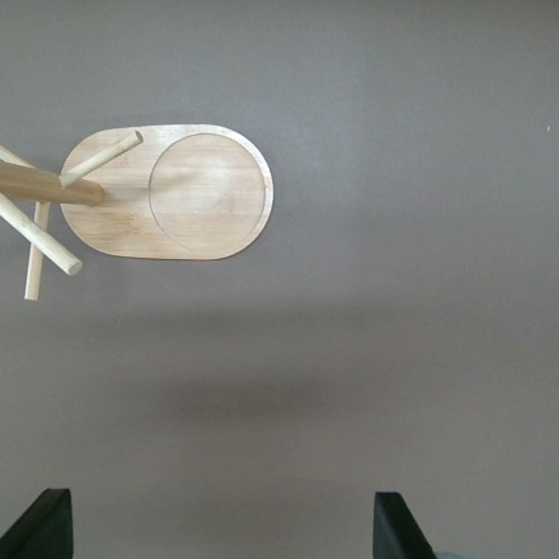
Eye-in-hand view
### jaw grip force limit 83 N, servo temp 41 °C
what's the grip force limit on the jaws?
83 N

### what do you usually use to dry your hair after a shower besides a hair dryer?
a towel

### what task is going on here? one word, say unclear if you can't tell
Unclear

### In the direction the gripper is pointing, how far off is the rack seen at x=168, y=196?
The along-axis distance from the fingertips to the rack seen at x=168, y=196 works out to 37.7 centimeters.

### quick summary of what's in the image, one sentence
A light wooden stand with an oval base and several angled pegs is at the left, with two dark gripper fingers at the bottom edge.

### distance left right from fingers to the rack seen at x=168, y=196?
The left/right gap between the gripper fingers and the rack seen at x=168, y=196 measures 8.3 centimeters left.

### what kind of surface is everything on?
a plain grey surface

